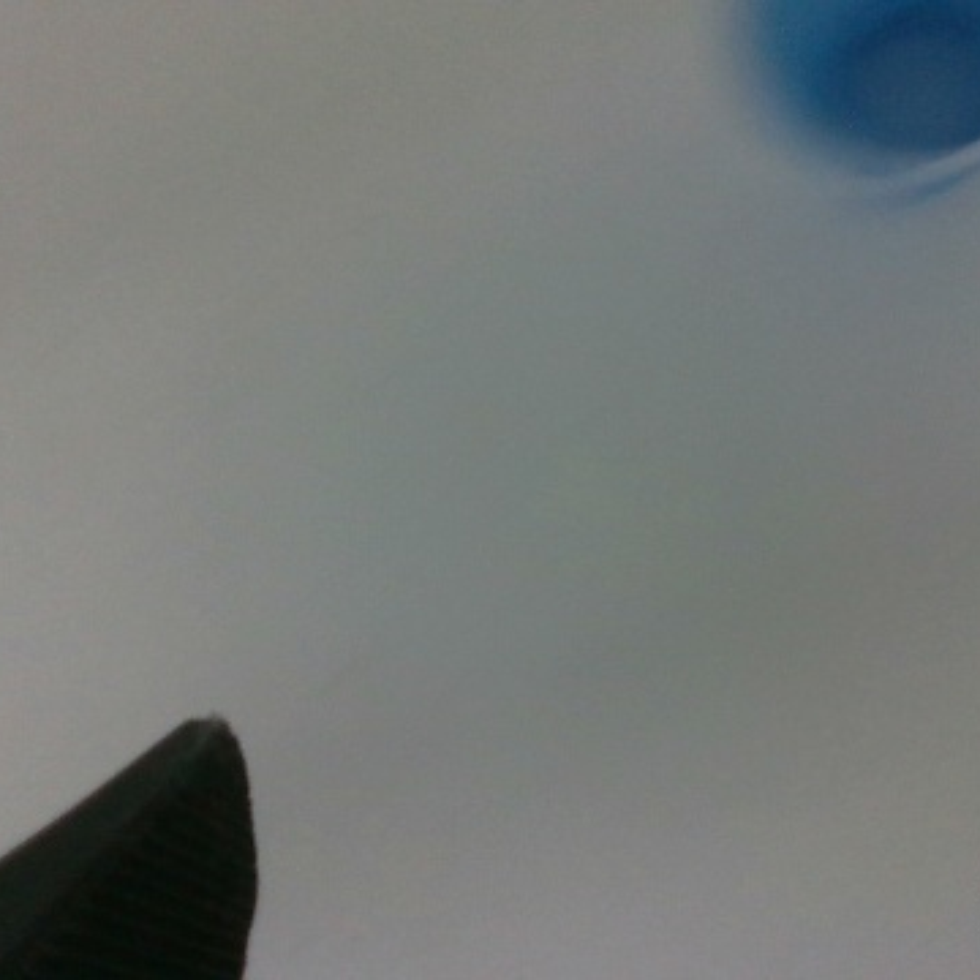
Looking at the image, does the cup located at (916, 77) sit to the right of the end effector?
yes

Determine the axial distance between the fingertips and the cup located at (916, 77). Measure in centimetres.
22.7 centimetres

